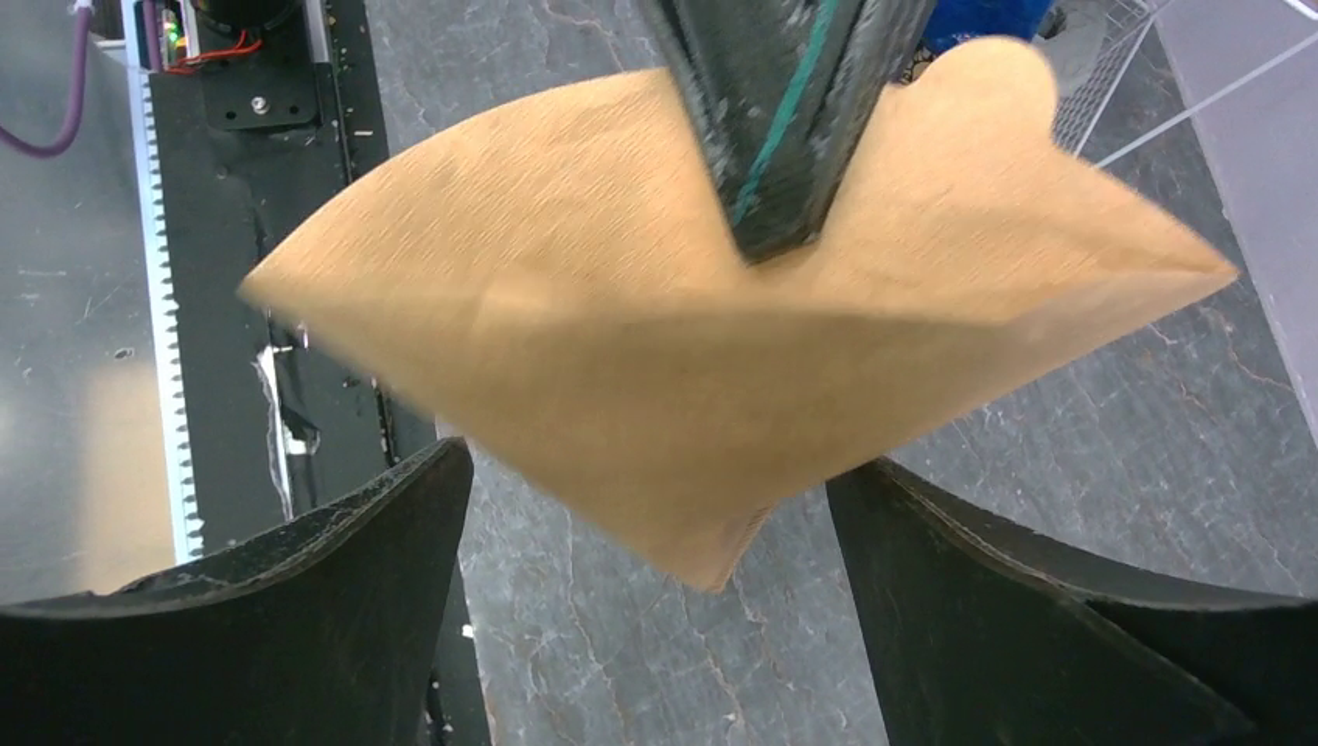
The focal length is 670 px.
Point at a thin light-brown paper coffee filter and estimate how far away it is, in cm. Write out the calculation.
Location: (519, 275)
Opposite edges: (616, 76), (849, 467)
Size in the image = √((849 − 616)² + (467 − 76)²) = 455 px
Actual size ≈ 7.5 cm
Depth = focal length × actual size ÷ size in the image = 670 × 7.5 ÷ 455 = 11.0 cm
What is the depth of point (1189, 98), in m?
0.617
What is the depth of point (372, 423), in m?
0.437
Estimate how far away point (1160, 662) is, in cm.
5.3
